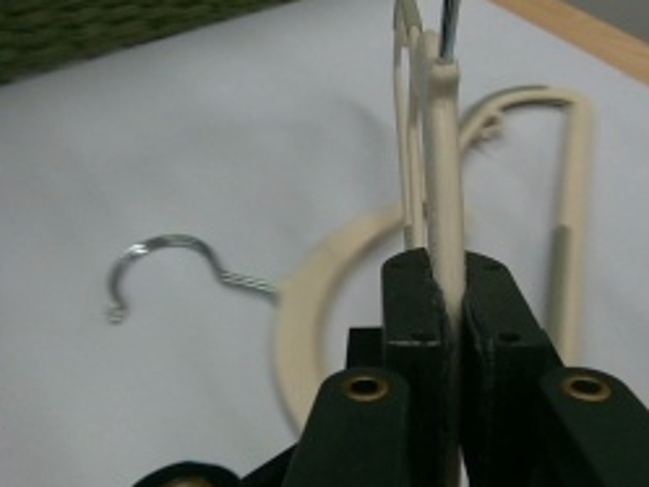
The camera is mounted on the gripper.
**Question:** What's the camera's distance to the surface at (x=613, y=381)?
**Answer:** About 2.7 in.

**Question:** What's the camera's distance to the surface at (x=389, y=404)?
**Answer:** About 2.6 in.

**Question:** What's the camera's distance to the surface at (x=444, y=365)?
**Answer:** About 3.1 in.

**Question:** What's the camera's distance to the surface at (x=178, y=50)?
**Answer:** About 16.1 in.

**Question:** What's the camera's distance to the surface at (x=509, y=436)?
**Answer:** About 3.0 in.

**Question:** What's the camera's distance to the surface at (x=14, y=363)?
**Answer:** About 9.5 in.

